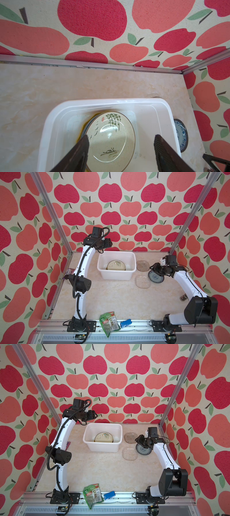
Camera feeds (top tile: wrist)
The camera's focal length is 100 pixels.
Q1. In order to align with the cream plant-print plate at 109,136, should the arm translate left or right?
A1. From what I can see, left.

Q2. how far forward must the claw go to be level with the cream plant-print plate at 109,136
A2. Approximately 157 mm.

